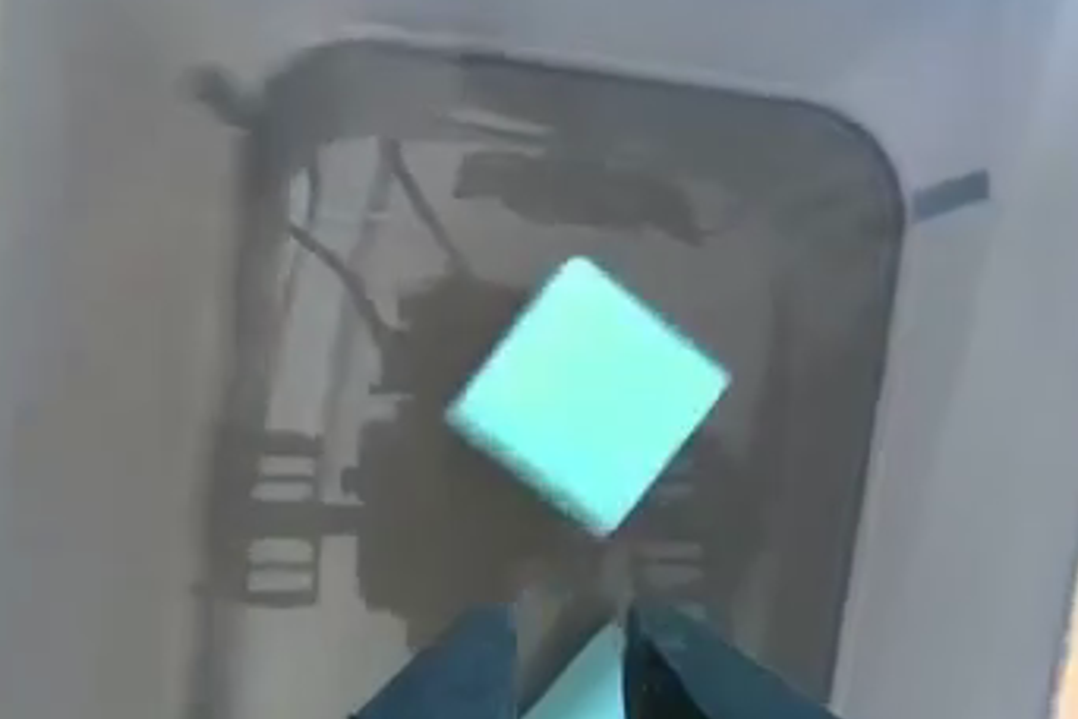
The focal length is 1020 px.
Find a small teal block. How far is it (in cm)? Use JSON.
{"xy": [587, 398], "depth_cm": 16.0}
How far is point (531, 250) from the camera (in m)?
0.19
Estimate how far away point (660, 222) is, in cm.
19.1
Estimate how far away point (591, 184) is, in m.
0.19
